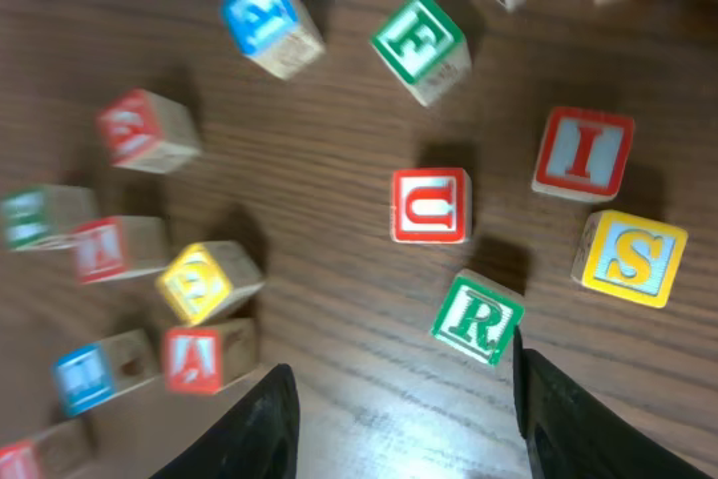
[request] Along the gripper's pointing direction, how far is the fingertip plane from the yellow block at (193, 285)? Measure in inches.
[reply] 4.1 inches.
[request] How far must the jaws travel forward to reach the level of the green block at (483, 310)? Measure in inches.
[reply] 2.9 inches.
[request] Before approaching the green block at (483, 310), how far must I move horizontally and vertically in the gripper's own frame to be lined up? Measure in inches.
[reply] Right 1.4 inches, down 1.1 inches.
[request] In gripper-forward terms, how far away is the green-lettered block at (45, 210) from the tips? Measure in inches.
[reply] 5.6 inches.
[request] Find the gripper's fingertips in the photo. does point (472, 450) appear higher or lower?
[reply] Lower.
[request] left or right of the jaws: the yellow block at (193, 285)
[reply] Left.
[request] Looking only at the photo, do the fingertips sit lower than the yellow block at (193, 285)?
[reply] Yes.
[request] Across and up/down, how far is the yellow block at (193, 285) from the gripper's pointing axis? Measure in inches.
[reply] Left 3.8 inches, down 1.4 inches.
